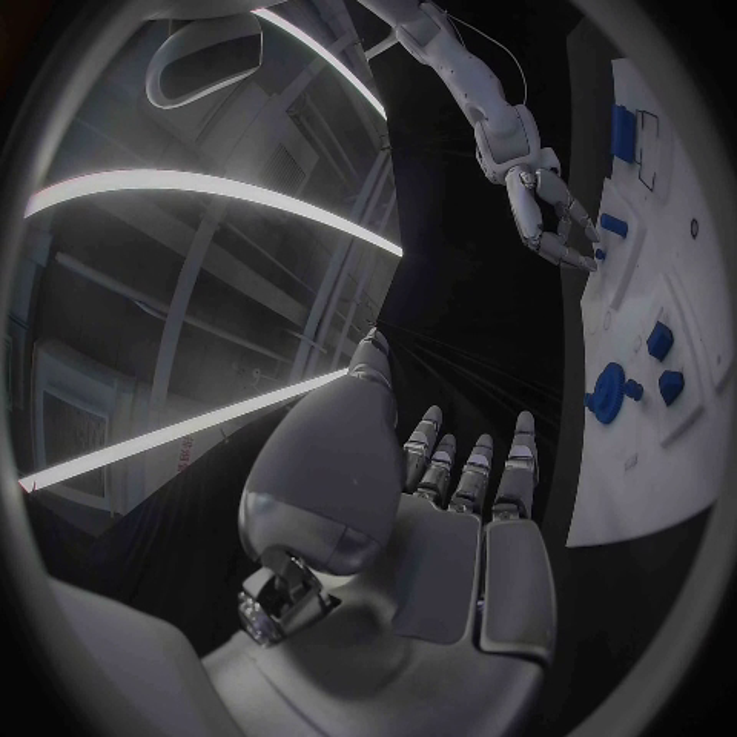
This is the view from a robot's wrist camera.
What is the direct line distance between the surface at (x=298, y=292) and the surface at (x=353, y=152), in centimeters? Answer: approx 192.9 cm
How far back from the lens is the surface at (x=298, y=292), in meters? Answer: Looks like 2.534 m.
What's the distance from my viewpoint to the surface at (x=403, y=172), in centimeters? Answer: About 133.1 cm.
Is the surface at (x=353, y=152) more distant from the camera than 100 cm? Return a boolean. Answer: true
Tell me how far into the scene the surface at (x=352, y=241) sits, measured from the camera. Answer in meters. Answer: I'd say 2.489 m.
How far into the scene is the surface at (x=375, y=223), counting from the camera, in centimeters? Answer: Close to 252.1 cm.
